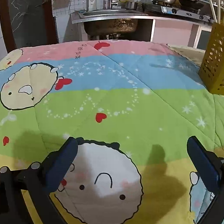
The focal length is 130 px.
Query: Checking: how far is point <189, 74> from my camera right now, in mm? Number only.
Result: 228
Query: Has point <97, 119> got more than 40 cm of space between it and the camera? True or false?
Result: false
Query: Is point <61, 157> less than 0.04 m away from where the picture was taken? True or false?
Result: false
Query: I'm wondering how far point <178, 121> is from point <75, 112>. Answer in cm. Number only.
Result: 13.7
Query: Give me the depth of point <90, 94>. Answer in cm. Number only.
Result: 19.5
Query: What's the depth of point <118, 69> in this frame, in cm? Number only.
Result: 23.5
